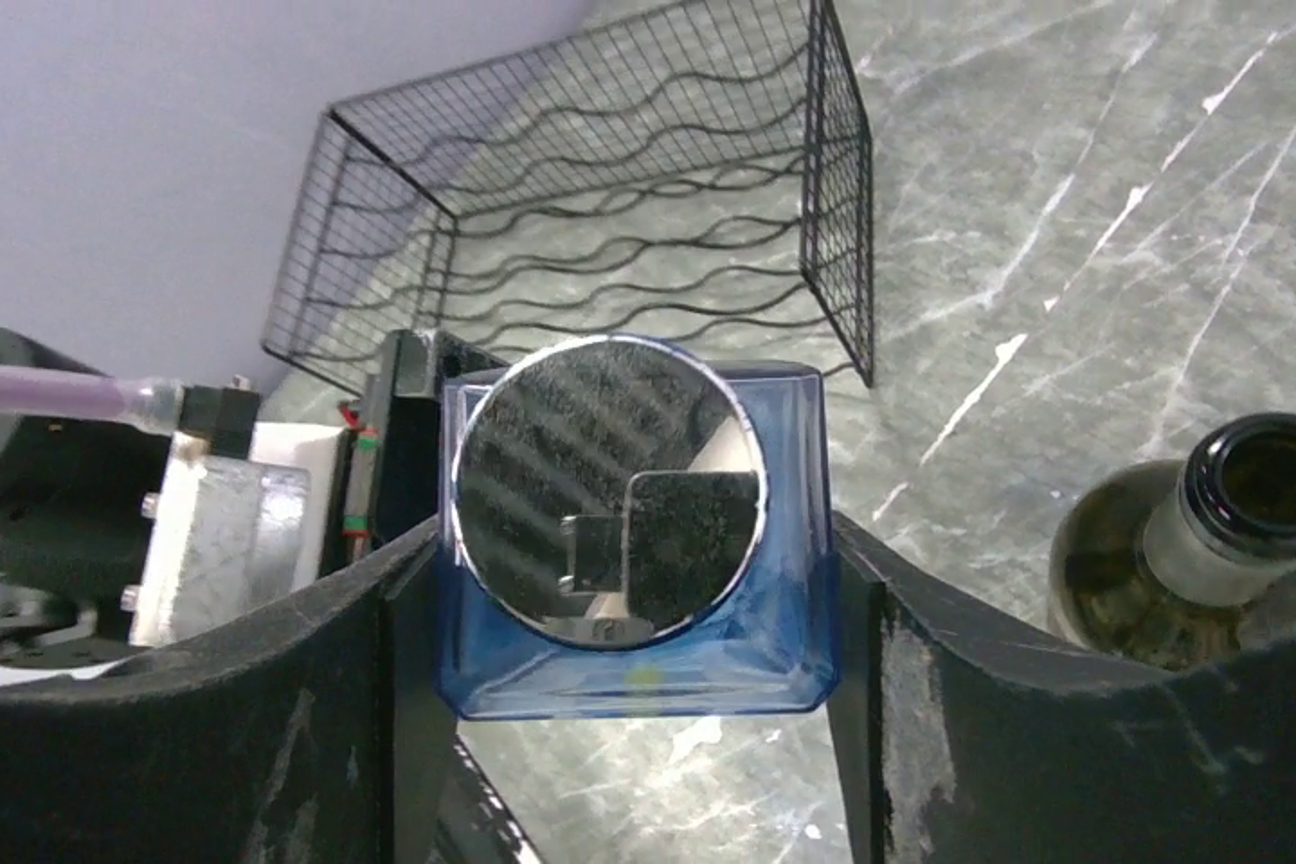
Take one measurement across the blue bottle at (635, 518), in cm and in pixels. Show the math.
Actual size ~ 5.6 cm
Opposite edges: (631, 336), (640, 714)
Size in pixels = sqrt((640 - 631)**2 + (714 - 336)**2) = 378 px
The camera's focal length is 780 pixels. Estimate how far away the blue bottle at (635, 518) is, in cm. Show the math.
Distance = focal length * actual size / size in pixels = 780 * 5.6 / 378 = 11.6 cm
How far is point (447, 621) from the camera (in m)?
0.116
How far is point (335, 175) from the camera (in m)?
0.665
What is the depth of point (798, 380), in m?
0.129
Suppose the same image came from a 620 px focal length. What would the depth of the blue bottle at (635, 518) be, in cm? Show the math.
Distance = focal length * actual size / size in pixels = 620 * 5.6 / 378 = 9.2 cm
